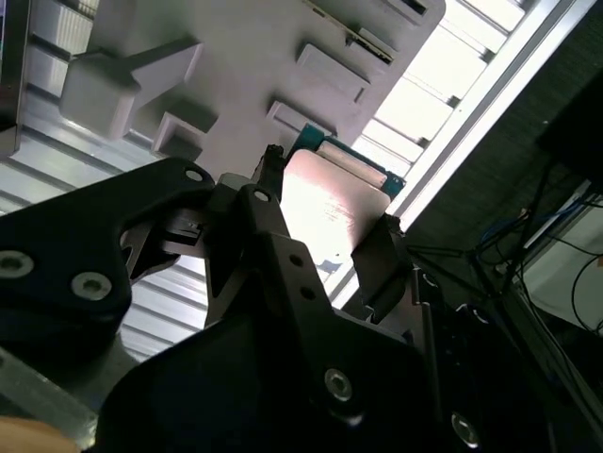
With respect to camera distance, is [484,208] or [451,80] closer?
[451,80]

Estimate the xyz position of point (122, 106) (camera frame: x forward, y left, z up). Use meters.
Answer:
(0.168, 0.080, 0.054)

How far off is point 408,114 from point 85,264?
292 millimetres

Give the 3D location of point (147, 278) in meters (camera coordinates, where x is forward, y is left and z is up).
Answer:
(0.414, 0.169, -0.060)

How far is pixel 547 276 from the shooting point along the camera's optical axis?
126.4 centimetres

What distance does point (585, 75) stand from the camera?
1.044 meters

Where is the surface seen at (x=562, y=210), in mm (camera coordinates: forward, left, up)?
(1000, -709, 37)

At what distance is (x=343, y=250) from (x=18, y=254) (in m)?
0.115

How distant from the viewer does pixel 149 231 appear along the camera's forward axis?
98 millimetres

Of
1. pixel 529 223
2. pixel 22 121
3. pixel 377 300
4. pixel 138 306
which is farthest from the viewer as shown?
pixel 529 223

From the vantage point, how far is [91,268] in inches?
2.57

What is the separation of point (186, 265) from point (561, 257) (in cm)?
128.2

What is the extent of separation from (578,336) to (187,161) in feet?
6.186

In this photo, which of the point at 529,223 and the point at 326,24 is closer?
the point at 326,24

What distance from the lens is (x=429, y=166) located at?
332mm

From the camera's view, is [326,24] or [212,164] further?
[212,164]

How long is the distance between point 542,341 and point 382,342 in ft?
3.886

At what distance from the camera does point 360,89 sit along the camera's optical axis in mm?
283

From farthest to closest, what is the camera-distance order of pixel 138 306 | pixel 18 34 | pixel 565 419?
pixel 138 306
pixel 18 34
pixel 565 419

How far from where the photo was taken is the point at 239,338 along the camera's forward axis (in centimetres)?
7.0

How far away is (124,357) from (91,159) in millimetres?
329

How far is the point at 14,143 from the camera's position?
0.315 metres

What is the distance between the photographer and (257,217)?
9.8 cm
